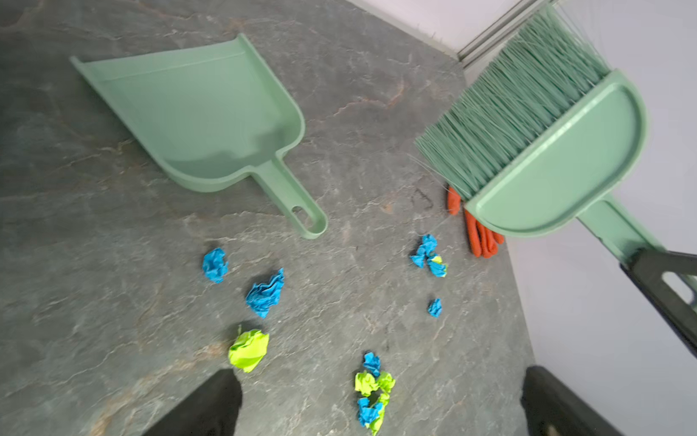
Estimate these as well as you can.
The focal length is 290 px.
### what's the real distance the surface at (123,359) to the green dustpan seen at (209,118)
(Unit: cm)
19.3

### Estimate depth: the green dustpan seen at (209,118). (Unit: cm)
28.2

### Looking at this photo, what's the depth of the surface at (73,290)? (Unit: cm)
20.6

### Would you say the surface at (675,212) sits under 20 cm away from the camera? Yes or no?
no

